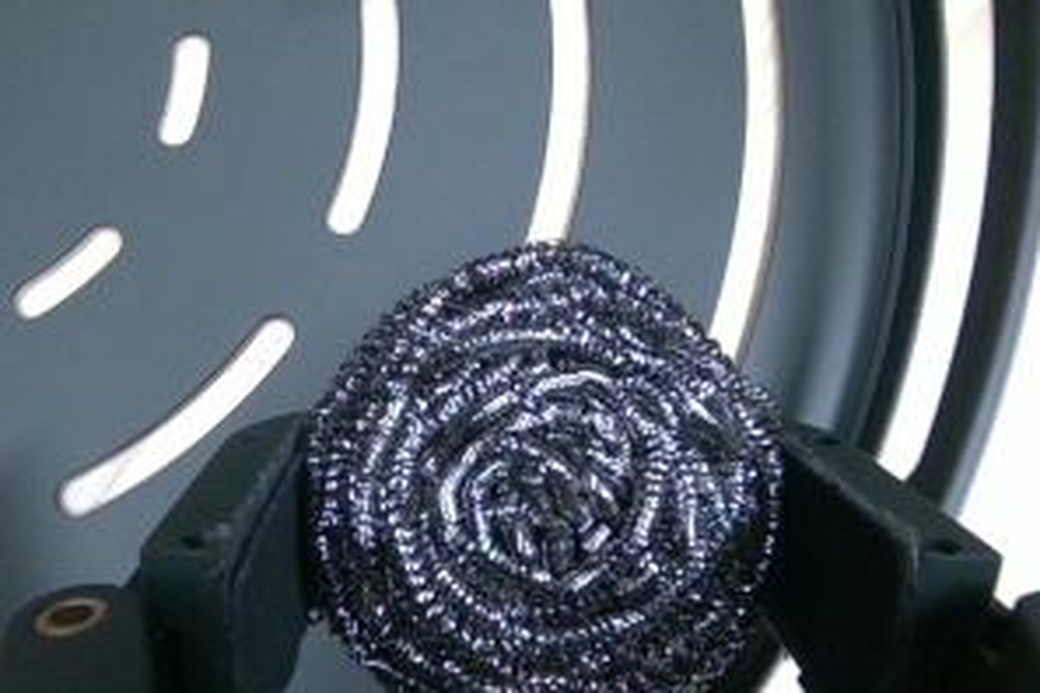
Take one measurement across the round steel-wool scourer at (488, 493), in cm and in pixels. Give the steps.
True span ≈ 4.6 cm
Edges: (309, 493), (775, 493)
Apparent span = 775 - 309 = 466 px
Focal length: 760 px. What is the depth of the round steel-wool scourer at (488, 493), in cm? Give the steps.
Distance from the camera = focal length · true span / apparent span = 760 · 4.6 / 466 = 7.5 cm
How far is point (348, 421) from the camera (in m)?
0.074
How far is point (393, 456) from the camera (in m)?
0.072
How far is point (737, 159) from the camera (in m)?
0.157
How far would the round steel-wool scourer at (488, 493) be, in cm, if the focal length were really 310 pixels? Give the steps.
Distance from the camera = focal length · true span / apparent span = 310 · 4.6 / 466 = 3.1 cm
